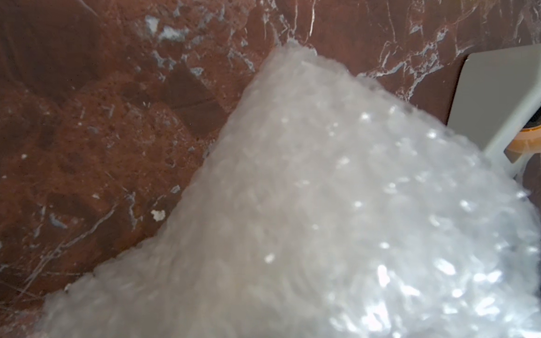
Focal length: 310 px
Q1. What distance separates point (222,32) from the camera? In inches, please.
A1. 6 inches

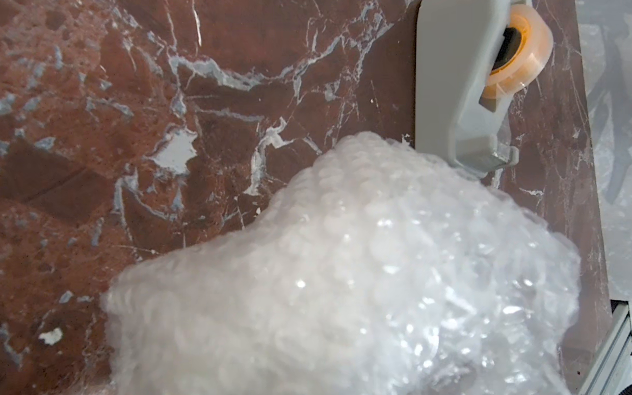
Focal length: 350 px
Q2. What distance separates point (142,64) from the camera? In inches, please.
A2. 5 inches

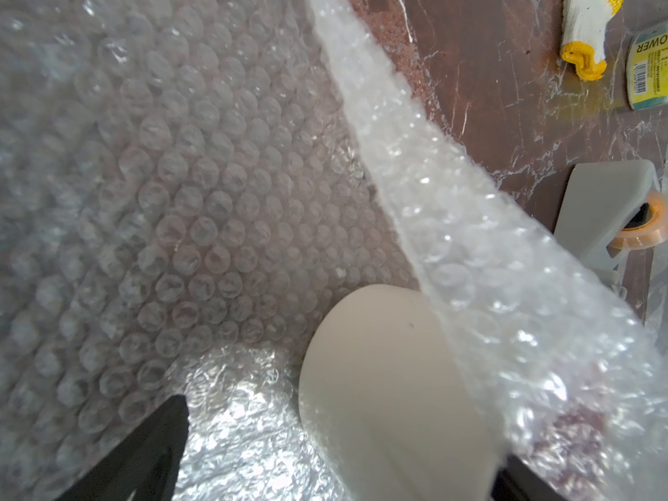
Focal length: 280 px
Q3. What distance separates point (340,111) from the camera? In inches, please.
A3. 5 inches

